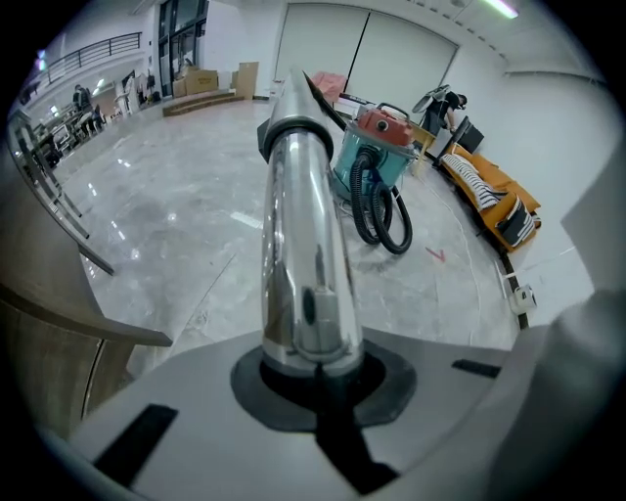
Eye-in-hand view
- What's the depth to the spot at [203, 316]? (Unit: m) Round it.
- It's roughly 0.33 m from the lens.
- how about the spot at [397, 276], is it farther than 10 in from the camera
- Yes.
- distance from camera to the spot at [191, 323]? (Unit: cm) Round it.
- Roughly 31 cm.
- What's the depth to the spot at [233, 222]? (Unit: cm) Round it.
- Close to 52 cm.
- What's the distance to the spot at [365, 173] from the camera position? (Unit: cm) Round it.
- The depth is 55 cm.
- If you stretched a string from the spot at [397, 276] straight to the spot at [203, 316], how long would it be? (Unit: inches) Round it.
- My estimate is 27 in.
